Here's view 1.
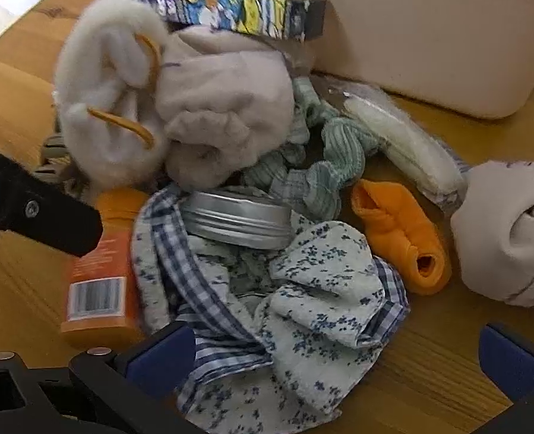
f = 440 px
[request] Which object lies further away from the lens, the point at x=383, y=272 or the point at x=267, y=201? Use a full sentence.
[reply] For the point at x=383, y=272 versus the point at x=267, y=201, the deeper object is the point at x=267, y=201.
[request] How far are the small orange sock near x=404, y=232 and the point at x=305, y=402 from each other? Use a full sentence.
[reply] The small orange sock near x=404, y=232 and the point at x=305, y=402 sit about 0.093 meters from each other.
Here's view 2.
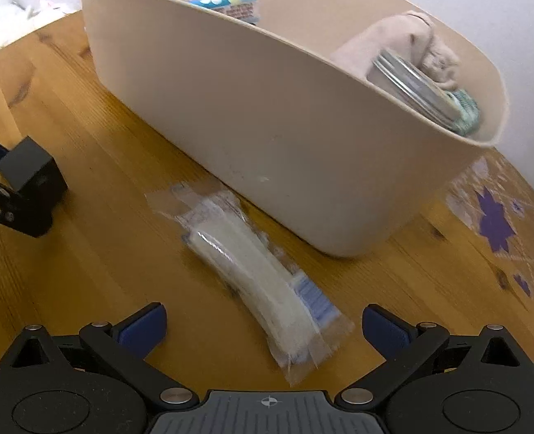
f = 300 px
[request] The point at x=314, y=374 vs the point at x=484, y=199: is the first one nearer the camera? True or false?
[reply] True
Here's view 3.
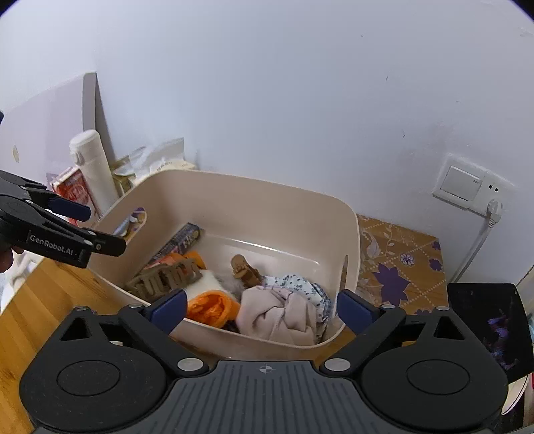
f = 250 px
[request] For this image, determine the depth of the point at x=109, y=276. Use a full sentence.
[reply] The point at x=109, y=276 appears at a camera distance of 0.280 meters.
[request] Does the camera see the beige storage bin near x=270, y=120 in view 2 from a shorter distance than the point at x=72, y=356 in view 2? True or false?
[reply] False
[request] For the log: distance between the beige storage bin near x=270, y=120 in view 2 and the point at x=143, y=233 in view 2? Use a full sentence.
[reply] The vector from the beige storage bin near x=270, y=120 in view 2 to the point at x=143, y=233 in view 2 has a length of 0.102 meters.
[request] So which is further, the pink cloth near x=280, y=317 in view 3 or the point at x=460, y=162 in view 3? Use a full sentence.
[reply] Of the pink cloth near x=280, y=317 in view 3 and the point at x=460, y=162 in view 3, the camera is farther from the point at x=460, y=162 in view 3.
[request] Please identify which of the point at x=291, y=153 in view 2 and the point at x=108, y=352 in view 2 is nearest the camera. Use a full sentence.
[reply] Between the point at x=291, y=153 in view 2 and the point at x=108, y=352 in view 2, the lens is nearest to the point at x=108, y=352 in view 2.
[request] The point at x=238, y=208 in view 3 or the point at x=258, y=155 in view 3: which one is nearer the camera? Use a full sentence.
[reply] For the point at x=238, y=208 in view 3 versus the point at x=258, y=155 in view 3, closer to the camera is the point at x=238, y=208 in view 3.
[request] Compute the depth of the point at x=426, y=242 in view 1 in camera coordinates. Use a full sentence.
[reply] In camera coordinates, the point at x=426, y=242 in view 1 has a depth of 0.201 meters.
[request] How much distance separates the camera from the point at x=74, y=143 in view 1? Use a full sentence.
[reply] The distance between the lens and the point at x=74, y=143 in view 1 is 0.197 meters.
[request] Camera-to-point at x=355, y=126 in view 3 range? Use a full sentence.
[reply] Judging by eye, the point at x=355, y=126 in view 3 is 0.353 meters from the camera.
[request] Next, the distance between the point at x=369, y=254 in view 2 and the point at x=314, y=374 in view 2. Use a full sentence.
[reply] Between the point at x=369, y=254 in view 2 and the point at x=314, y=374 in view 2, the distance is 0.088 meters.
